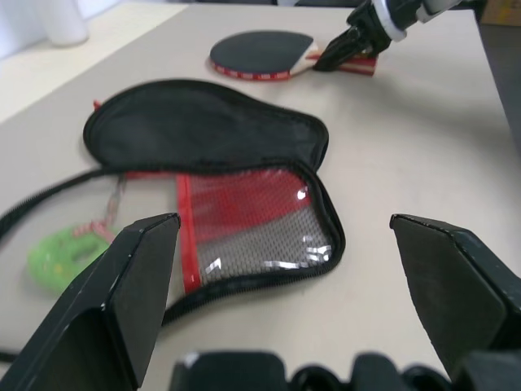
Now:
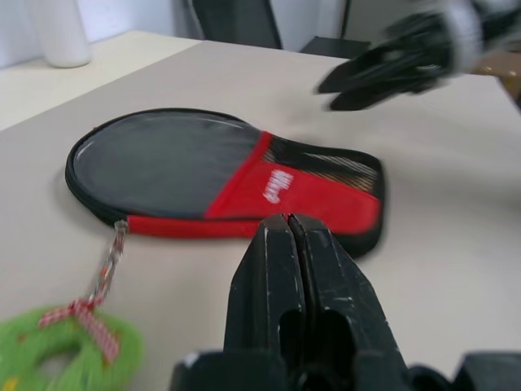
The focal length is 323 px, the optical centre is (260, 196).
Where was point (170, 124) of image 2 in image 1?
[159, 90]
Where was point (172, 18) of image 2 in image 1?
out of view
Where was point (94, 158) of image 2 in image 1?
[98, 125]
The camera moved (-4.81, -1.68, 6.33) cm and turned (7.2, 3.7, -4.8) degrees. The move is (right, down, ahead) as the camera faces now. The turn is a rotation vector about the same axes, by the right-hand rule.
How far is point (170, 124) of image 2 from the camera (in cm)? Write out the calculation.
Same point in image 1: (159, 90)
Lens distortion: small
With the camera's turn undone = (159, 90) rotated by (-7.2, -3.7, 4.8) degrees = (147, 123)
Shift in x = 147 − 170 = -23 px
Pixels from centre = 147 − 260 = -113 px
Depth = (focal length × move right − pixels from centre × move ahead) ÷ shift = (323 × (-4.81) − (-113) × 6.33) ÷ (-23) = (-1553.63 − (-715.29)) ÷ (-23) = -838.34 ÷ (-23) = 36.4 cm
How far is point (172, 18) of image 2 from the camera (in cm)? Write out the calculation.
Same point in image 1: out of view, so can't triangulate
Depth by eye ≈ 99.6 cm
